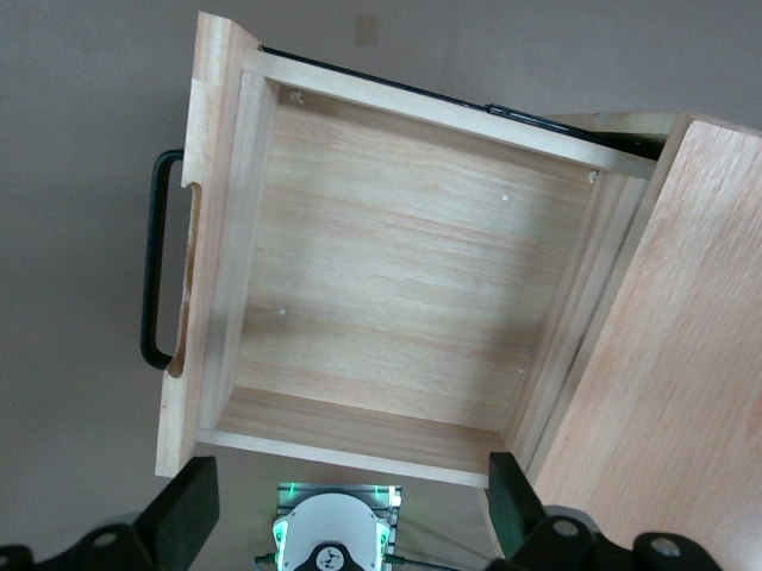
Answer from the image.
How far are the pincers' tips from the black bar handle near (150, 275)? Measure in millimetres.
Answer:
240 mm
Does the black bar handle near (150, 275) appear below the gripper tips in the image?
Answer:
no
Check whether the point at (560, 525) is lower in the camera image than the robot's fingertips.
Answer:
yes
